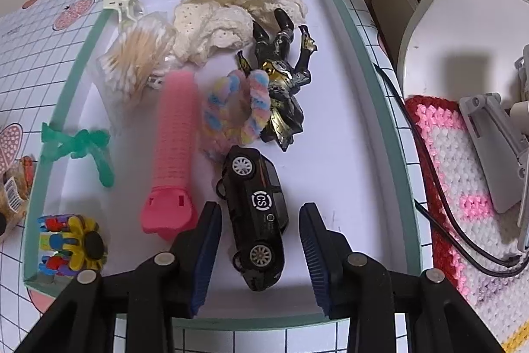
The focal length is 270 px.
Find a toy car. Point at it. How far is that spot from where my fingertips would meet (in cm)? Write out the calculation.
Where the fingertips would meet: at (260, 212), depth ≈ 12.9 cm
Toy car: at (257, 215), depth ≈ 11.7 cm
Forward = object depth − fingertip depth = 11.7 − 12.9 = -1.2 cm
Right of the fingertips ≈ -0.1 cm
Down from the fingertips ≈ -0.2 cm
Straight-line distance = √(forward² + right² + down²) = √((-1.2)² + (-0.1)² + (-0.2)²) = 1.2 cm
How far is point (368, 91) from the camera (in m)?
0.170
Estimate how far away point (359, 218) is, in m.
0.147
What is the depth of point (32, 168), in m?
0.167
